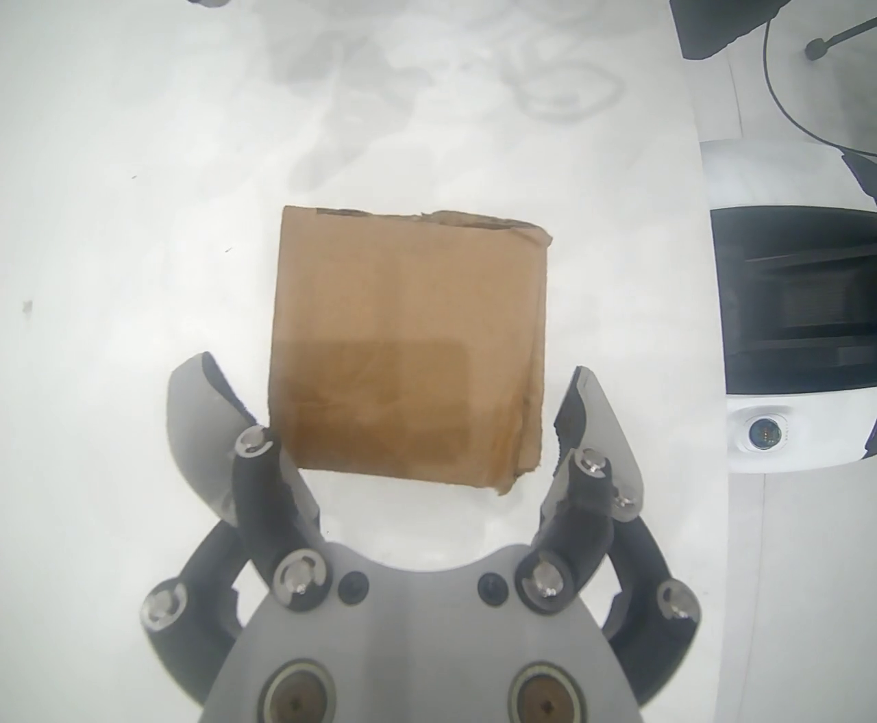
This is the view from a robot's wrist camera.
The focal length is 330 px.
gripper aperture needed for the carton?
(A) 8.3 centimetres
(B) 14.7 centimetres
(A) 8.3 centimetres
Tell me the distance from the camera to the carton.
(A) 9.8 centimetres
(B) 6.4 centimetres
(C) 4.2 centimetres
(D) 2.7 centimetres
(A) 9.8 centimetres
